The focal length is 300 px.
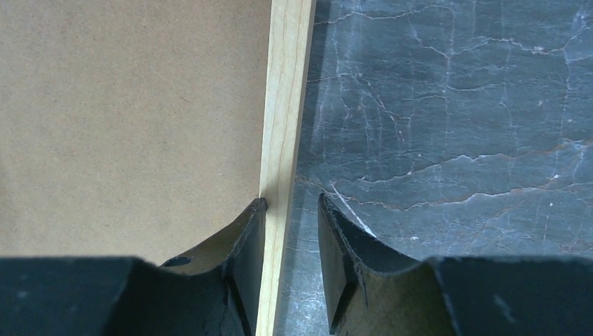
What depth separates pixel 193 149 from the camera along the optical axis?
0.509ft

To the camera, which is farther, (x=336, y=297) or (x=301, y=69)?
(x=301, y=69)

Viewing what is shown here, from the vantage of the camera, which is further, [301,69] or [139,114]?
[139,114]

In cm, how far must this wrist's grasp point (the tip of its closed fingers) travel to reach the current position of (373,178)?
4.3

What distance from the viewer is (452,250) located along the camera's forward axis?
162 mm

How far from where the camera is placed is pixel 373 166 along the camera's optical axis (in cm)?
15.0

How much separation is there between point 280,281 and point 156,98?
125mm

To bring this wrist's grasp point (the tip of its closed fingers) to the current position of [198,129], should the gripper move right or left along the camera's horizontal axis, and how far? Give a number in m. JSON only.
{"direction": "left", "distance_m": 0.046}

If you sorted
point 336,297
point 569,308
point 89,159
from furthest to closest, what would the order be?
point 89,159, point 336,297, point 569,308

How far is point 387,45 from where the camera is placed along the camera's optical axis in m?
0.126

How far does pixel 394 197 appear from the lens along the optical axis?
155 mm

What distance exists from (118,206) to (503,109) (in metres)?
0.208

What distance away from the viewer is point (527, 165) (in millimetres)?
137

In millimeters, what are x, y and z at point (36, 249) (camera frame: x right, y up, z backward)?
(-182, -57, -211)

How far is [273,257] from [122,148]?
0.335 ft

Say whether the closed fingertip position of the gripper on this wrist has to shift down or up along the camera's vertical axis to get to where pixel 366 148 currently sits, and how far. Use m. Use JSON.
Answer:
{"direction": "up", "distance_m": 0.027}

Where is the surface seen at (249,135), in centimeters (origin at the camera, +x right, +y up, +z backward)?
(-2.2, 1.6, -14.7)

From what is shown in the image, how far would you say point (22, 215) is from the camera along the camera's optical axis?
7.84 inches

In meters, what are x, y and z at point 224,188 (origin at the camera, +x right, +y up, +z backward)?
(-0.038, -0.010, -0.163)

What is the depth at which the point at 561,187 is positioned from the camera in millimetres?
138

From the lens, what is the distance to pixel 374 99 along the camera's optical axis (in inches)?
5.38

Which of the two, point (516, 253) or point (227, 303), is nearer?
point (227, 303)

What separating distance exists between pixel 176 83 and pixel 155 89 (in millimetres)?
12

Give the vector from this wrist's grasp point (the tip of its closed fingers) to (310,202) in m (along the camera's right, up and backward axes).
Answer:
(0.010, -0.001, -0.016)

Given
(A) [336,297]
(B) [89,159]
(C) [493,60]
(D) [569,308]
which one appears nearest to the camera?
(D) [569,308]

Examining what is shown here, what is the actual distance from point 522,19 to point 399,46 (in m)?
0.045

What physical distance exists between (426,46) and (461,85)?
0.074 ft
